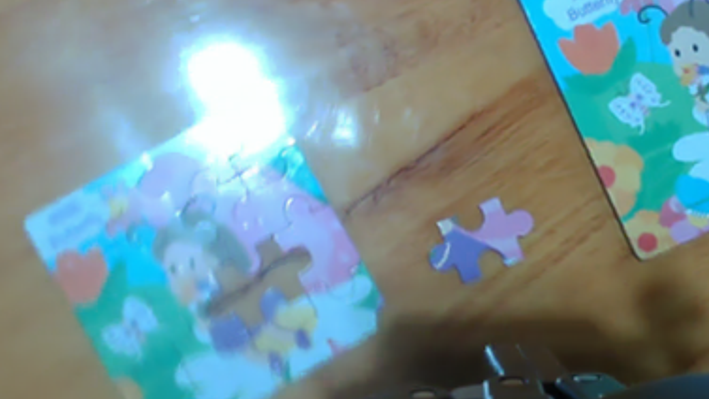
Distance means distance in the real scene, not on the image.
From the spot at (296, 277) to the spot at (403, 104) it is 0.09 m.
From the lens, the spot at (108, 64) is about 0.39 m away.
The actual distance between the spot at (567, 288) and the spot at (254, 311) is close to 0.14 m.
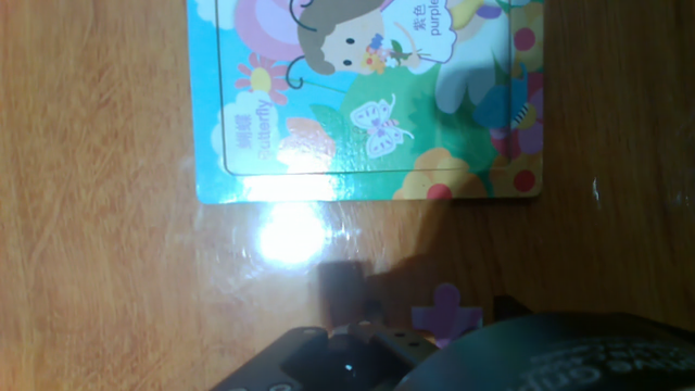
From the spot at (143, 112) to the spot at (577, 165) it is 0.19 m.
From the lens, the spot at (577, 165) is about 0.21 m away.
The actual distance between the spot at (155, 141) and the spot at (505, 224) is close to 0.16 m.
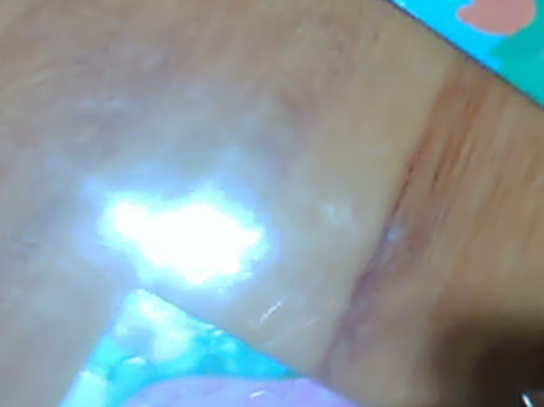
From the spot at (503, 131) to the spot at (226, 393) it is 0.13 m.
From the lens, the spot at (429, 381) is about 0.30 m away.
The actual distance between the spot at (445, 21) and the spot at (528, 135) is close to 0.05 m.
